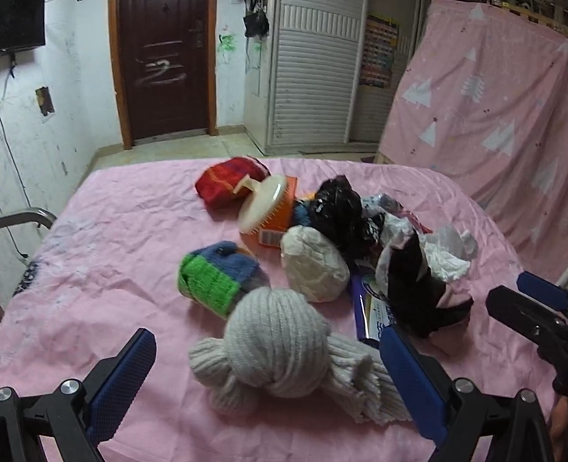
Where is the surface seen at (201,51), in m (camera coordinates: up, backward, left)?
(1.582, -1.896, 0.674)

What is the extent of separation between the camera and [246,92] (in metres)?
2.187

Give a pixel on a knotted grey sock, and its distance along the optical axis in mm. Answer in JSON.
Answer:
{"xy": [276, 359], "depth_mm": 109}

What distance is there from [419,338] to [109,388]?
19.0cm

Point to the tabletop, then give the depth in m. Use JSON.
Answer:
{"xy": [97, 236], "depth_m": 0.218}

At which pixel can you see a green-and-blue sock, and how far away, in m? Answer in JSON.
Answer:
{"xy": [216, 278], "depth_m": 0.156}

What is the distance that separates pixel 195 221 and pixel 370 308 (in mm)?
175

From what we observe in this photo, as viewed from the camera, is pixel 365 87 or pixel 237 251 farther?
pixel 365 87

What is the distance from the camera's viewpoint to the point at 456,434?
4.2 centimetres

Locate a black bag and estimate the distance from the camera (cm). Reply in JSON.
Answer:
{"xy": [336, 214], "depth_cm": 20.2}

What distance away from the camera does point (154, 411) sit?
0.113m

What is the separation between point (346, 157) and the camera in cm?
224.8

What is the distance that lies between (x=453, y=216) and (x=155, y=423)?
0.379 meters

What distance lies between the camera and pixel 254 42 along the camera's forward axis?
1.707m

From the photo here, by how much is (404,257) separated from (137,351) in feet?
0.509

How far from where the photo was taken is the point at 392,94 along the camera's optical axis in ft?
7.030

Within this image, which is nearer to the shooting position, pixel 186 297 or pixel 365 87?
pixel 186 297

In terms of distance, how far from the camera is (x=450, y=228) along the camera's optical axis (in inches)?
7.47

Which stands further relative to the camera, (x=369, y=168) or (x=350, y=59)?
(x=350, y=59)

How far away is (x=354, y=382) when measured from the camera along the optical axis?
0.116 m

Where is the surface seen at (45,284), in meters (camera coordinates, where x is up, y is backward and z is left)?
(-0.041, -0.163, 0.206)
